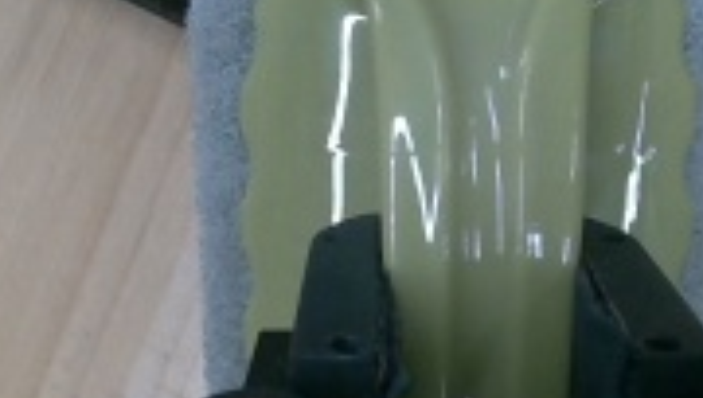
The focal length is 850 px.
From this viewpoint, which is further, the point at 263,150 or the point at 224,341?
the point at 224,341

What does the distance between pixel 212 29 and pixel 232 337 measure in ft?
0.153

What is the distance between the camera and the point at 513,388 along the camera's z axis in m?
0.088

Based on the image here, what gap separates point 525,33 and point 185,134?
0.462ft

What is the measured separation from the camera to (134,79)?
0.219 metres

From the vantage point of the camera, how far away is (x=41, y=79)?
0.226 m

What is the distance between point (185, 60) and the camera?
216mm

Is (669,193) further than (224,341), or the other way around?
(224,341)

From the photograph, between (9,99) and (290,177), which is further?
(9,99)

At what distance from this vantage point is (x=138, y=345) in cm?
21.7

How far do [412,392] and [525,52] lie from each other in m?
0.037

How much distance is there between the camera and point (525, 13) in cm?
8.8

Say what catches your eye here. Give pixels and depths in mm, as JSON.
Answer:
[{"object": "glossy green plastic handle", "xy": [470, 138], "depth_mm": 88}]

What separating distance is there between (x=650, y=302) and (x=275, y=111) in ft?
0.165

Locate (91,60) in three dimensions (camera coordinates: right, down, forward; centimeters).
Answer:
(-6.7, -3.5, 22.2)

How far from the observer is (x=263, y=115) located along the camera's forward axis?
0.354 feet

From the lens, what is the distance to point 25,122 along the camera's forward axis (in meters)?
0.226

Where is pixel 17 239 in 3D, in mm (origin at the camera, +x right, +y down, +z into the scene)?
(-88, 11, 226)
